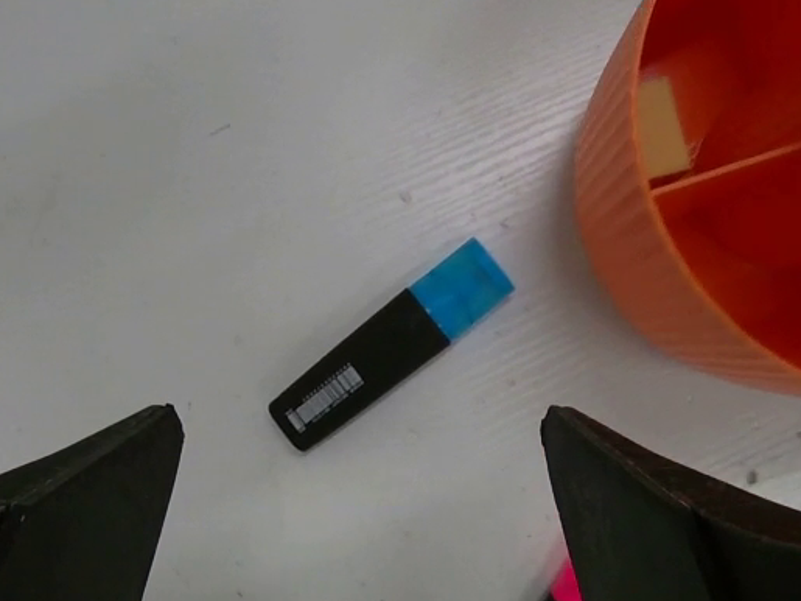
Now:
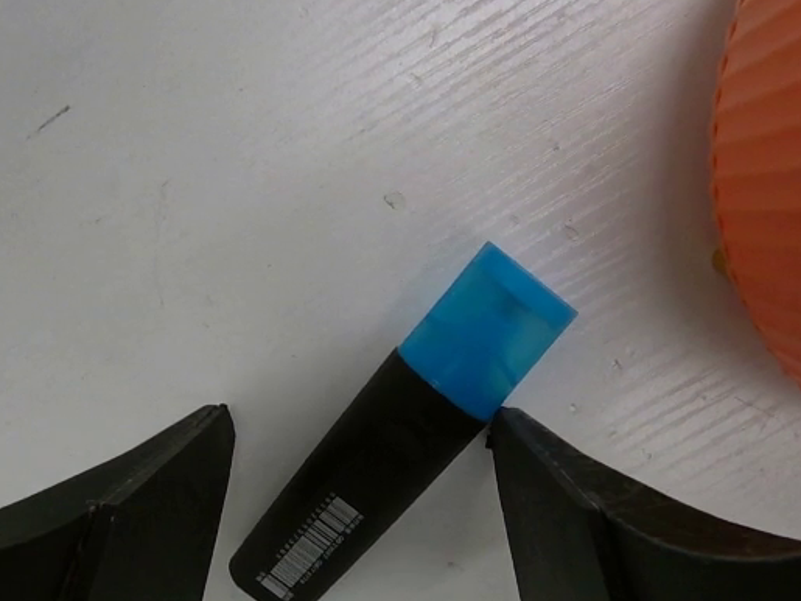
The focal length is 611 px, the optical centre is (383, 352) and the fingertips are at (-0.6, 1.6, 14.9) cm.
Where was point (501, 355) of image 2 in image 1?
[468, 303]
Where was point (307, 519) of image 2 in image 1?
[328, 378]
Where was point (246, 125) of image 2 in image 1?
[327, 146]
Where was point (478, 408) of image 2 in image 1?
[449, 330]
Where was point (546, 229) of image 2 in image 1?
[491, 224]
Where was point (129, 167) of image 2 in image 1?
[257, 160]
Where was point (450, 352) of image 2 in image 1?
[439, 294]
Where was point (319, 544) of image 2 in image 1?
[331, 395]
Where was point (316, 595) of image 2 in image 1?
[322, 437]
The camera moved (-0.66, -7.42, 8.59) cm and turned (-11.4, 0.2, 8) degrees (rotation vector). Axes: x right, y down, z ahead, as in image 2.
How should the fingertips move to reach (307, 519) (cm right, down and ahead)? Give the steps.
In image 1: (328, 378)
Lens distortion: small
Without the rotation = (328, 378) rotated by (11.4, -0.2, -8) degrees = (321, 264)
Shift in y = 264 − 519 = -255 px
Pixels from centre = 264 − 352 = -88 px
Depth = (focal length × move down − pixels from centre × move ahead) ÷ shift = (611 × (-7.42) − (-88) × 8.59) ÷ (-255) = (-4533.62 − (-755.92)) ÷ (-255) = -3777.7 ÷ (-255) = 14.8 cm
Right of the camera = (x − centre x) × depth ÷ focal length = (307 − 383) × 14.8 ÷ 611 = -1.8 cm
Down from the camera = (y − centre y) × depth ÷ focal length = (519 − 352) × 14.8 ÷ 611 = 4.0 cm
From the fingertips = (right, down, depth) − fingertips = (-1.8, 4.0, 14.8) − (-0.6, 1.6, 14.9) = (-1.2, 2.4, -0.1) cm
Would the fingertips close on that exact spot? maybe
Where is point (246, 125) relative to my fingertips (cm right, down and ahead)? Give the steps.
In image 1: (327, 146)
Lens distortion: small
Without the rotation = (327, 146) rotated by (11.4, -0.2, -8) degrees = (280, 10)
Shift in y = 10 − 125 = -115 px
Pixels from centre = 10 − 352 = -342 px
Depth = (focal length × move down − pixels from centre × move ahead) ÷ shift = (611 × (-7.42) − (-342) × 8.59) ÷ (-115) = (-4533.62 − (-2937.78)) ÷ (-115) = -1595.84 ÷ (-115) = 13.9 cm
Right of the camera = (x − centre x) × depth ÷ focal length = (246 − 383) × 13.9 ÷ 611 = -3.1 cm
Down from the camera = (y − centre y) × depth ÷ focal length = (125 − 352) × 13.9 ÷ 611 = -5.2 cm
From the fingertips = (right, down, depth) − fingertips = (-3.1, -5.2, 13.9) − (-0.6, 1.6, 14.9) = (-2.5, -6.8, -1.0) cm
Would the fingertips close on that exact spot? no
